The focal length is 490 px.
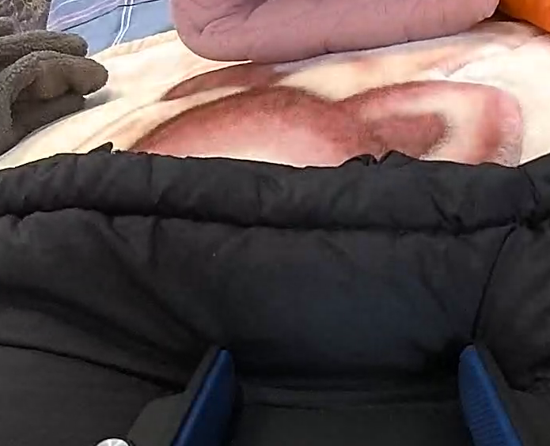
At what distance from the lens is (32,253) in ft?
0.42

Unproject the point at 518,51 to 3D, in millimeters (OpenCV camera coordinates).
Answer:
(133, -98, 237)

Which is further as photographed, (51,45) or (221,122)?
(51,45)

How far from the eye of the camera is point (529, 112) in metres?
0.19

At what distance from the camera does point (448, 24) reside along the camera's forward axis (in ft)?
0.89

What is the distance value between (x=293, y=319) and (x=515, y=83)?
177 mm

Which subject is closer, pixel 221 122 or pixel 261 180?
pixel 261 180

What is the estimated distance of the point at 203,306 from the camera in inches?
4.78

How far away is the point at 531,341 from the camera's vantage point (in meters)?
0.10

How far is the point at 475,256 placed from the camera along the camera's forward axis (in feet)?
0.38

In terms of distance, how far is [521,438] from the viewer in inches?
2.79

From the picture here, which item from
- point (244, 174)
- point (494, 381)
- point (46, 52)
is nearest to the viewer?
point (494, 381)

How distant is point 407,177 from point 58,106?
0.51 metres

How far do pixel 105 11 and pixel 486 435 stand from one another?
42.13 inches

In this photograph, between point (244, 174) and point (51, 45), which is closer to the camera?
point (244, 174)

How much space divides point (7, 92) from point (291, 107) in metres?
0.31

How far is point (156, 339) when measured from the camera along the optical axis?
4.84 inches

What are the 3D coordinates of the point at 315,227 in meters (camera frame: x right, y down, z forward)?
(0.010, 0.001, 0.125)

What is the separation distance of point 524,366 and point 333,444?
0.05 meters

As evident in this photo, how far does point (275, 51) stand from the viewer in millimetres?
311

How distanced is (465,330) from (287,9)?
10.14 inches

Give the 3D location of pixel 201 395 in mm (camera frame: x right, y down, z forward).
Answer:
(-16, 35, 95)

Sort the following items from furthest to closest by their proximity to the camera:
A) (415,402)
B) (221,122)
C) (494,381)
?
(221,122)
(415,402)
(494,381)
